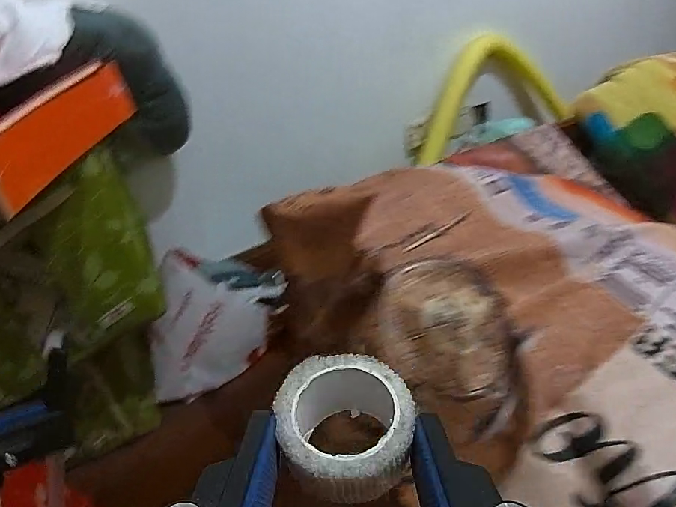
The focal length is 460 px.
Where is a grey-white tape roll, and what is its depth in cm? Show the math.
Pixel: (321, 387)
Endpoints: (345, 355), (345, 502)
Size in pixels = 502 - 355 = 147 px
Real size ≈ 4.2 cm
Depth = focal length × real size / size in pixels = 460 × 4.2 / 147 = 13.1 cm
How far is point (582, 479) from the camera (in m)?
0.299
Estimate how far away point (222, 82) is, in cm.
98.2
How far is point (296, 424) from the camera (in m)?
0.118
